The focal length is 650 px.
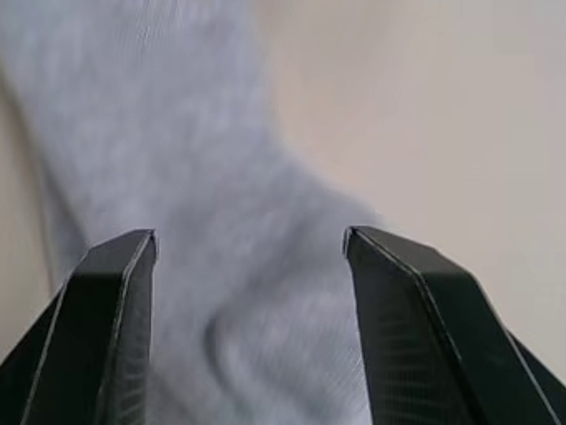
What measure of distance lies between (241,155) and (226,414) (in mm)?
81

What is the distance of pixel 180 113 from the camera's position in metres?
0.208

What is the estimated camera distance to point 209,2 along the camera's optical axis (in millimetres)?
244

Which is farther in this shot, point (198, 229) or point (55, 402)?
point (198, 229)

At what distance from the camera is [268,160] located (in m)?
0.208

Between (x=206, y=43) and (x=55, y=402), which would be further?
(x=206, y=43)

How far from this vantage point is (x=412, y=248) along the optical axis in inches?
3.59

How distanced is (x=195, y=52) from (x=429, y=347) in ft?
0.581

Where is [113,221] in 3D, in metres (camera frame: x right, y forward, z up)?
(-0.048, 0.180, -0.003)

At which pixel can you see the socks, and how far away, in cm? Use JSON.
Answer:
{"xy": [168, 153], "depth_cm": 19.7}

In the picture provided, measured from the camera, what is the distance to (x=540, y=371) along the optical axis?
0.068 m

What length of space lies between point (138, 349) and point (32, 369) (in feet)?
0.059

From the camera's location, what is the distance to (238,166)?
20.3 centimetres

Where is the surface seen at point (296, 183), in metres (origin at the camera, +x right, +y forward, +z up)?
(0.004, 0.206, 0.009)

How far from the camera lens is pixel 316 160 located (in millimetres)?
215

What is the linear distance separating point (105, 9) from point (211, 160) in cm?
7.4

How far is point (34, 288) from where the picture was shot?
16.4 cm

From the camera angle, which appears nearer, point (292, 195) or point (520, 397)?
point (520, 397)
